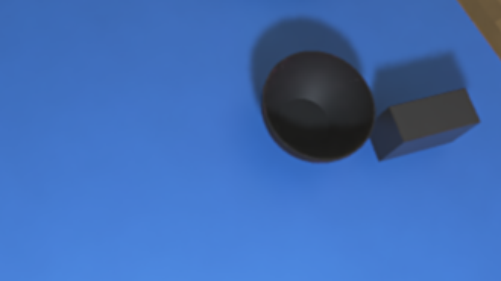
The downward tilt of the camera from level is 67°.
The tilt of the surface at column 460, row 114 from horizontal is 0°.
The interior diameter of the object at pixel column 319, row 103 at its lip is 9 cm.
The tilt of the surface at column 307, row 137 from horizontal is 0°.
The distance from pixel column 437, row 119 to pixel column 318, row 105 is 10 cm.
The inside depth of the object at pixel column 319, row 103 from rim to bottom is 4 cm.
